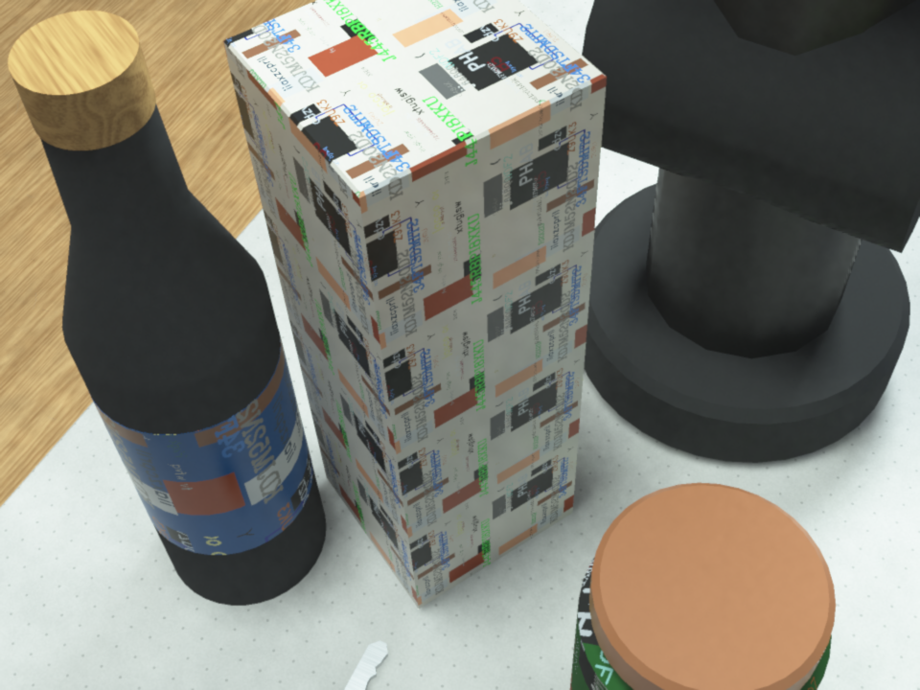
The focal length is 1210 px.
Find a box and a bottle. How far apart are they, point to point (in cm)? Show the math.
Box: pixel (431, 261), depth ≈ 30.3 cm
Bottle: pixel (170, 323), depth ≈ 32.6 cm
Offset in the image plane ≈ 7.2 cm
Depth offset = 32.6 − 30.3 = 2.3 cm
Straight-line distance = √(offset in the image plane² + depth offset²) = √(7.2² + 2.3²) = 7.6 cm
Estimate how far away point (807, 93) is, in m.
0.347
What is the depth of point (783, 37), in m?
0.344
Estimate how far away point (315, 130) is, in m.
0.284
